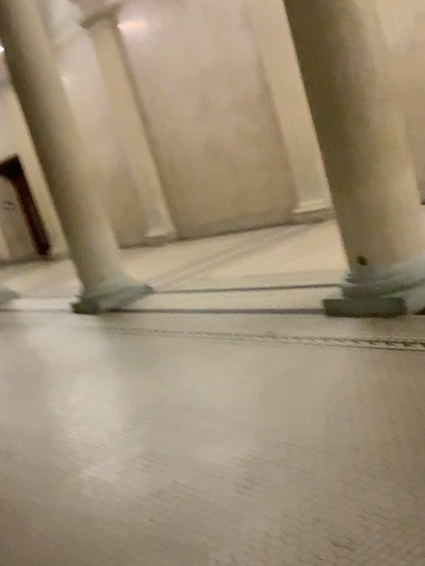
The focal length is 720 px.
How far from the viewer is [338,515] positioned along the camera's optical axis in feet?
7.74

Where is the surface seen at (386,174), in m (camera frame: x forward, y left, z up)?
(4.68, -1.11, 0.69)

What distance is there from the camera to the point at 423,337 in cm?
391

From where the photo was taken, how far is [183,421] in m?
3.62

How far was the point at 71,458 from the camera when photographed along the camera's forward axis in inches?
139

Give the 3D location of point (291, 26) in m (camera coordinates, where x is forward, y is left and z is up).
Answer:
(4.51, -0.48, 1.57)

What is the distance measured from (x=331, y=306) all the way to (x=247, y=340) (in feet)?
2.02

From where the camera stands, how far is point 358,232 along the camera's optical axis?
15.5 feet

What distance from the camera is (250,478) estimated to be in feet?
9.18

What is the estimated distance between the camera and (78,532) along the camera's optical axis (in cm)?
273

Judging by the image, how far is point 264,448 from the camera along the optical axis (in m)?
3.04

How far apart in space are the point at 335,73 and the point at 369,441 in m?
2.55

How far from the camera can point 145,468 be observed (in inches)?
125

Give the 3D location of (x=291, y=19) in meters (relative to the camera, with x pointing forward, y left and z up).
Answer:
(4.47, -0.48, 1.60)
